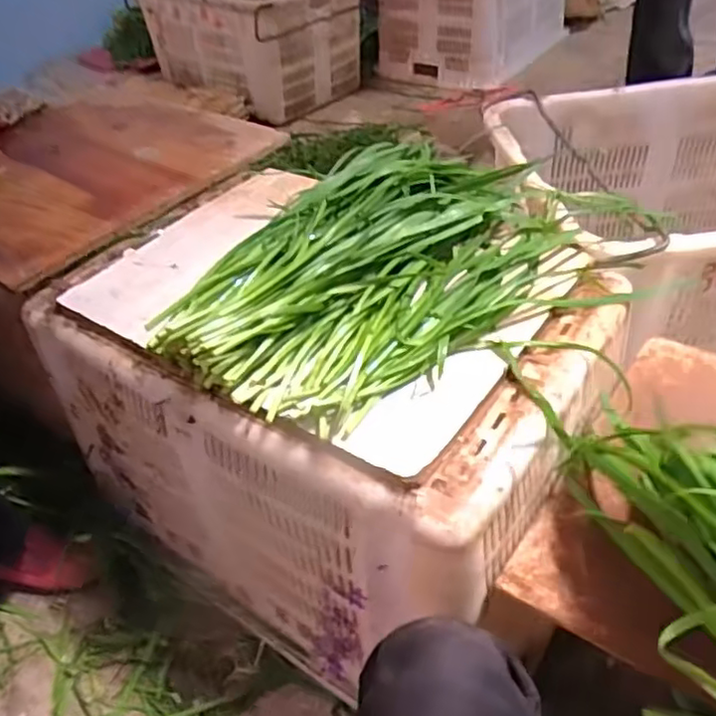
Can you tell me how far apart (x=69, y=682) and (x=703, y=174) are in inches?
51.93

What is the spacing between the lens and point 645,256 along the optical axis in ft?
2.368

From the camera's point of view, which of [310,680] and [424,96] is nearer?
[310,680]

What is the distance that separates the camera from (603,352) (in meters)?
0.639

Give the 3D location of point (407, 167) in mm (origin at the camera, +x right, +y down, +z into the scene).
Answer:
(58, -224, 771)

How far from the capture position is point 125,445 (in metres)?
0.777

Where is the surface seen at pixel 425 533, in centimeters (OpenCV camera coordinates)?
(5.0, 13.2, 49.2)

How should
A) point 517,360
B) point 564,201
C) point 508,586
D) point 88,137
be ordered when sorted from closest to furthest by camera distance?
point 508,586 < point 517,360 < point 564,201 < point 88,137

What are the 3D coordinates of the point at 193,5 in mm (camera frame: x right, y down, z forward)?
(-543, -1163, 2162)

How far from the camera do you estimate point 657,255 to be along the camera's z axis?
0.733 metres

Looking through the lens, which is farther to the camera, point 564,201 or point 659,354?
point 564,201

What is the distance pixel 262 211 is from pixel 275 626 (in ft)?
1.726

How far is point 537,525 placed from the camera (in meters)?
0.583

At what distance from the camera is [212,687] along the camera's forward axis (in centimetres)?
81.4

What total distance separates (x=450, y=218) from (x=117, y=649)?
0.664m

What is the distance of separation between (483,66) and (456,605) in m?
2.031

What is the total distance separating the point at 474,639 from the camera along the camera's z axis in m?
0.422

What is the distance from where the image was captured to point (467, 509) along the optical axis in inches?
19.64

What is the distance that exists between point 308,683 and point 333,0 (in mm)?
1922

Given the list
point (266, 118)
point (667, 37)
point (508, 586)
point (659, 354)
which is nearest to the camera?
point (508, 586)

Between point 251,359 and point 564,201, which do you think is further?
point 564,201

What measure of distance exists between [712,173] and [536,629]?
92.7 centimetres

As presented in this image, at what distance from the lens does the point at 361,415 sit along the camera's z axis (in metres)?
0.560
